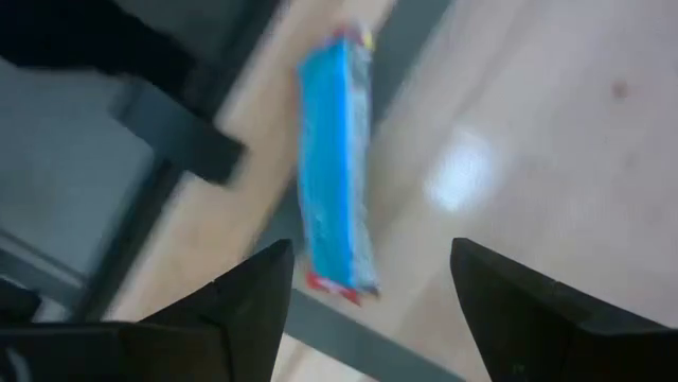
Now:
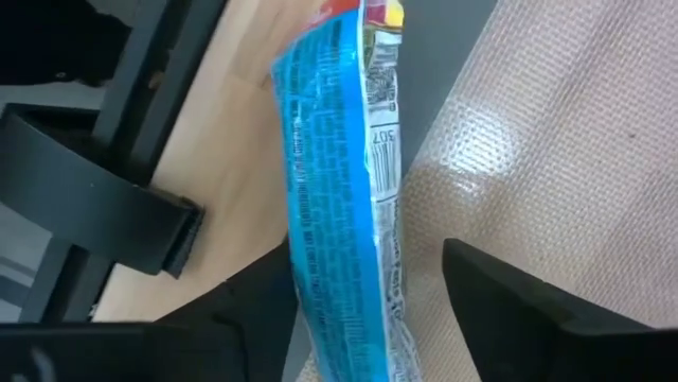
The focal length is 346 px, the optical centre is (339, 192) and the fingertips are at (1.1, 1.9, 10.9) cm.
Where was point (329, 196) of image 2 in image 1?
[324, 140]
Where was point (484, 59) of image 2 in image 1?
[423, 68]
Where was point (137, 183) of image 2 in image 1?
[204, 120]
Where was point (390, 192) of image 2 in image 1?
[360, 135]
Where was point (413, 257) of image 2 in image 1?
[372, 186]
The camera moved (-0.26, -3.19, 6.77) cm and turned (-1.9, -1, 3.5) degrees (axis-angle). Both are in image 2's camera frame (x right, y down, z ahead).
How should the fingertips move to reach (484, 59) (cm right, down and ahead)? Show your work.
Same point in image 1: (423, 68)
Lens distortion: small
With the camera's turn undone = (423, 68) rotated by (1.9, 1, -3.5) degrees = (422, 49)
Parallax in x = 422 - 484 = -62 px
Pixels from centre = 422 - 339 = 83 px
Depth = (focal length × move right - pixels from centre × move ahead) / parallax = (346 × (-0.26) - 83 × 6.77) / (-62) = (-89.96 - 561.91) / (-62) = -651.87 / (-62) = 10.5 cm
Right of the camera = (x - centre x) × depth / focal length = (484 - 339) × 10.5 / 346 = 4.4 cm
Down from the camera = (y - centre y) × depth / focal length = (59 - 192) × 10.5 / 346 = -4.0 cm
From the fingertips = (right, down, depth) - fingertips = (4.4, -4.0, 10.5) - (1.1, 1.9, 10.9) = (3.3, -5.9, -0.4) cm
Between the fingers? no
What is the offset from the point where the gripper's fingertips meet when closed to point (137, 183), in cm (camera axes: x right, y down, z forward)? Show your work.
Same point in image 1: (204, 120)
Lens distortion: small
With the camera's turn undone = (204, 120) rotated by (1.9, 1, -3.5) degrees = (206, 117)
Parallax in x = 206 - 137 = 69 px
Pixels from centre = 206 - 339 = -133 px
Depth = (focal length × move right - pixels from centre × move ahead) / parallax = (346 × (-0.26) - (-133) × 6.77) / 69 = (-89.96 - (-900.41)) / 69 = 810.45 / 69 = 11.7 cm
Right of the camera = (x - centre x) × depth / focal length = (137 - 339) × 11.7 / 346 = -6.8 cm
Down from the camera = (y - centre y) × depth / focal length = (183 - 192) × 11.7 / 346 = -0.3 cm
From the fingertips = (right, down, depth) - fingertips = (-6.8, -0.3, 11.7) - (1.1, 1.9, 10.9) = (-7.9, -2.2, 0.8) cm
Between the fingers? no
